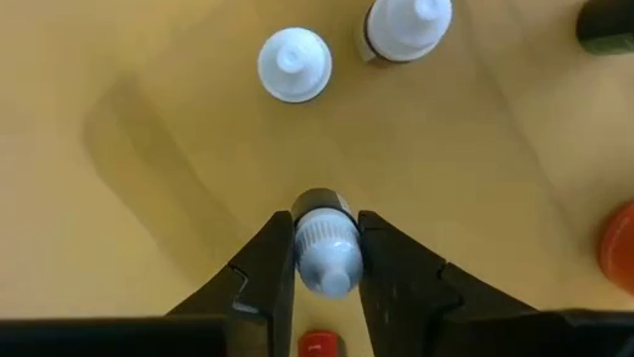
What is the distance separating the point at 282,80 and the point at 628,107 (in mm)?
117

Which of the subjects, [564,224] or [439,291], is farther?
[564,224]

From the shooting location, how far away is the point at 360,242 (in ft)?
0.322

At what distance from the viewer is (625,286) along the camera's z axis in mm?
136

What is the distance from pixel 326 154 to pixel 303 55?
0.174 feet

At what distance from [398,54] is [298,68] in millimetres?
25

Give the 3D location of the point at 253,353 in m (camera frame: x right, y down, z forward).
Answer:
(-0.007, 0.020, 0.047)

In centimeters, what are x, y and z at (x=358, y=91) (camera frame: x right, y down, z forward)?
(1.3, -2.8, 13.1)

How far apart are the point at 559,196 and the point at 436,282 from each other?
0.093 meters

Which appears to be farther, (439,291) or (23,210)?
(23,210)

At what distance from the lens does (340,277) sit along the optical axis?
0.290ft

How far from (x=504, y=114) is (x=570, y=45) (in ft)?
0.094

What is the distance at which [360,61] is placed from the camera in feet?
0.425

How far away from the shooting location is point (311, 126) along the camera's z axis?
0.437 ft

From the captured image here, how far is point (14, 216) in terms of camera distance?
13.7 centimetres

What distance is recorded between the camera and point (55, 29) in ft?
0.408

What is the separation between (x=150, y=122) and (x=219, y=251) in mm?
50

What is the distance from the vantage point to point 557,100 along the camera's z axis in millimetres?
134

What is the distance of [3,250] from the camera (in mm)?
139

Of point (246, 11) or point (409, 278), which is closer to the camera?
point (409, 278)

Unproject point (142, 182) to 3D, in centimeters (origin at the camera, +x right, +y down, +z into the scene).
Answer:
(-6.0, 0.1, 13.5)
